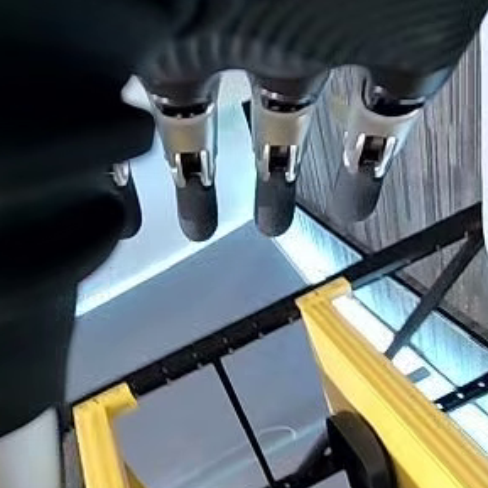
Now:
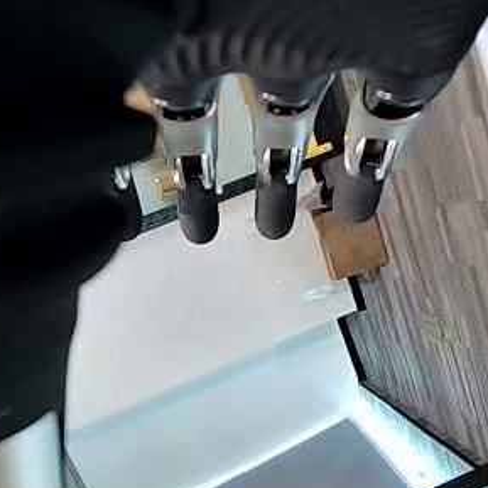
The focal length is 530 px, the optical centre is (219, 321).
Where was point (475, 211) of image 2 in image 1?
out of view
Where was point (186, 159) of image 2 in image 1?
on the gripper
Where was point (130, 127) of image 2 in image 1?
on the gripper
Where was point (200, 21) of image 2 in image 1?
on the gripper
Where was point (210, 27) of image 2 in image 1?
on the gripper
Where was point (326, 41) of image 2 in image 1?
on the gripper
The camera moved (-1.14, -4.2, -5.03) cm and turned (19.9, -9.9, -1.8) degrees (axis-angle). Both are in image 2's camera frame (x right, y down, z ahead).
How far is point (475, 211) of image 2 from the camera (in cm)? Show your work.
In image 1: out of view, so can't triangulate
Estimated depth ≈ 109.9 cm
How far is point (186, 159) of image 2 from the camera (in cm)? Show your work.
In image 1: it moves with the camera, so can't triangulate
Estimated depth ≈ 15.4 cm
